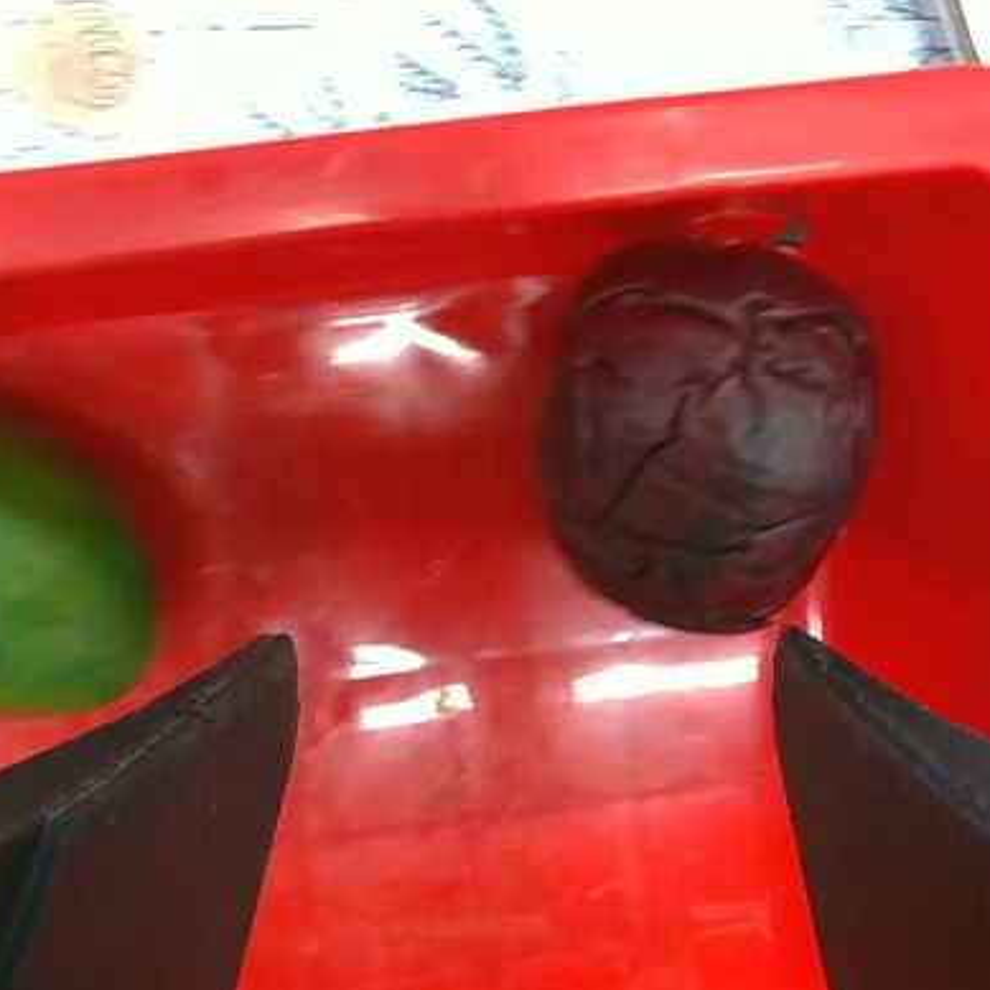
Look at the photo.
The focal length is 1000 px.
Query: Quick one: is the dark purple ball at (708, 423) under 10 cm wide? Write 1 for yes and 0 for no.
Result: 1
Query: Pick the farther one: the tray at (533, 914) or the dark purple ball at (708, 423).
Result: It's the tray.
